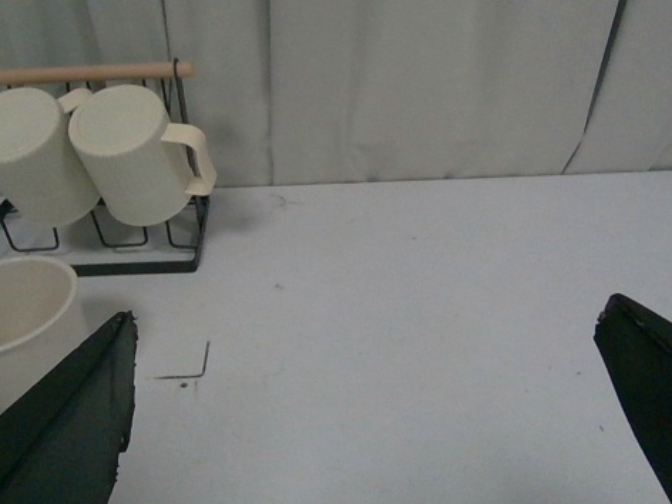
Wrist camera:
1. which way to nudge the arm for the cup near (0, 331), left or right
Left
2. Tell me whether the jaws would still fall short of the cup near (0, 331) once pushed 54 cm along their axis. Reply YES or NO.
NO
